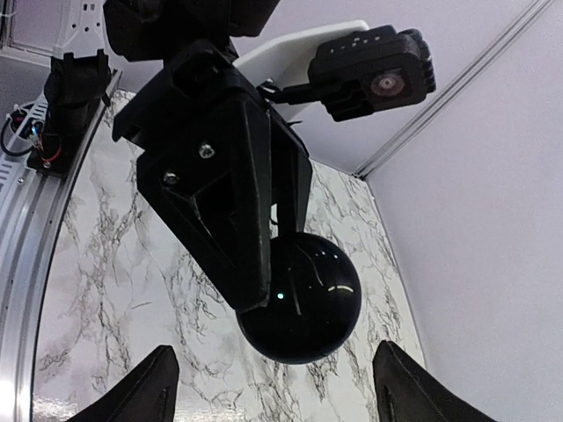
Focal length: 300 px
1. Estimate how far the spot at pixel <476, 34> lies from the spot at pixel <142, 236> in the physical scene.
About 34.1 inches.
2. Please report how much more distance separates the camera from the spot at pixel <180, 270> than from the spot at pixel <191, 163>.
About 10.8 inches.
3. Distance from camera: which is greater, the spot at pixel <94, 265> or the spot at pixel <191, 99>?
The spot at pixel <94, 265>.
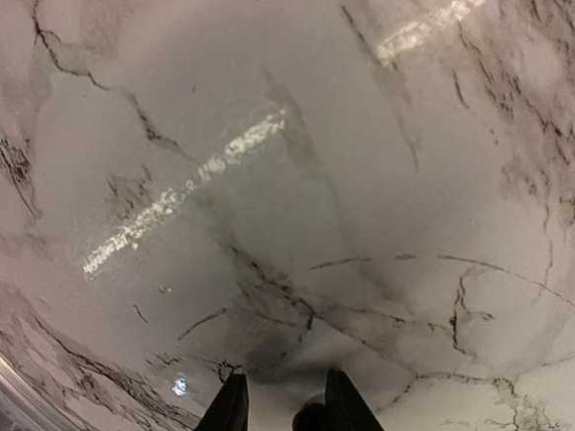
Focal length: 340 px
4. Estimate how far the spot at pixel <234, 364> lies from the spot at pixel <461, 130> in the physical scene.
About 3.4 inches.
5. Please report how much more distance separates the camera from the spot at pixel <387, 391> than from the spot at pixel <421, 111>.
About 1.3 inches.
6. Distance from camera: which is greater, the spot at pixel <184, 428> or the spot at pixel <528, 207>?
The spot at pixel <184, 428>.
